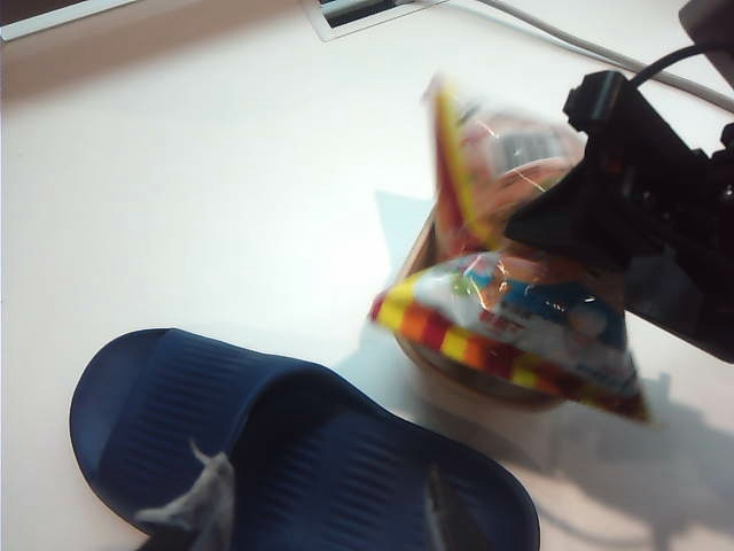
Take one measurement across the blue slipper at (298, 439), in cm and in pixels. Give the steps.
Physical size ~ 21.8 cm
Opposite edges: (71, 439), (449, 439)
Size in pixels = 449 - 71 = 378 px
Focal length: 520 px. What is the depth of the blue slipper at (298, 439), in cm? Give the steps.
Depth = focal length * physical size / size in pixels = 520 * 21.8 / 378 = 30.0 cm
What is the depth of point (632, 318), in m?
0.342
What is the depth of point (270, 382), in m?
0.260
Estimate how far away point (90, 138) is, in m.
0.462
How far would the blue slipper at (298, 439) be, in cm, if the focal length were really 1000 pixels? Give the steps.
Depth = focal length * physical size / size in pixels = 1000 * 21.8 / 378 = 57.7 cm
